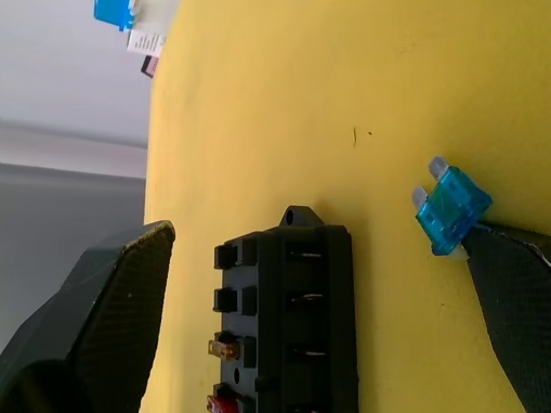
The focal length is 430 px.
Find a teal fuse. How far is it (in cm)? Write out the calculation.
Pixel: (453, 211)
Opposite edges: (423, 229), (467, 175)
Apparent size = √((467 - 423)² + (229 - 175)²) = 70 px
True size ≈ 1.6 cm
Distance from the camera = focal length · true size / apparent size = 430 · 1.6 / 70 = 9.8 cm
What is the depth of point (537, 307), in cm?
7.1
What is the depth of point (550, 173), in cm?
8.4
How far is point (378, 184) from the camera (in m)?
0.133
